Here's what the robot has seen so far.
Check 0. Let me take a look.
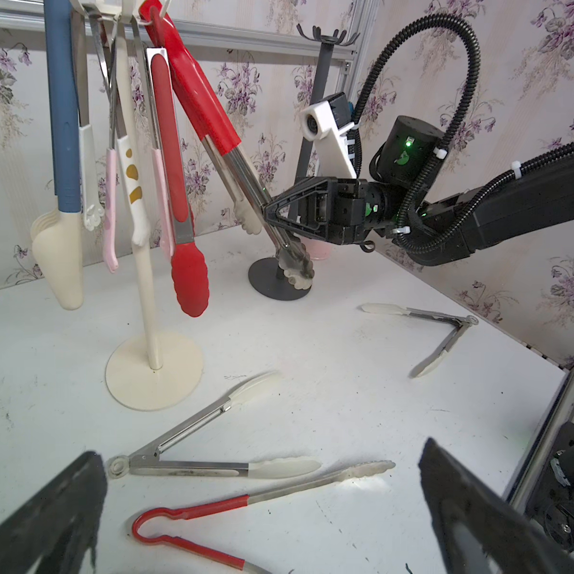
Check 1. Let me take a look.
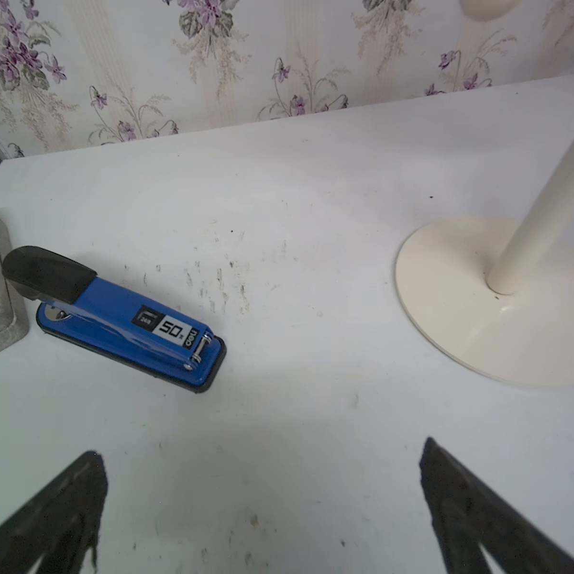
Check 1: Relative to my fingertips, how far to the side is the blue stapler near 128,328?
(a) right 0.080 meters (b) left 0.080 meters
b
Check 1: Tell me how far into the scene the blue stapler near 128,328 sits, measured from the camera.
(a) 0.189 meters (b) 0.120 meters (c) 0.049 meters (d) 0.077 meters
a
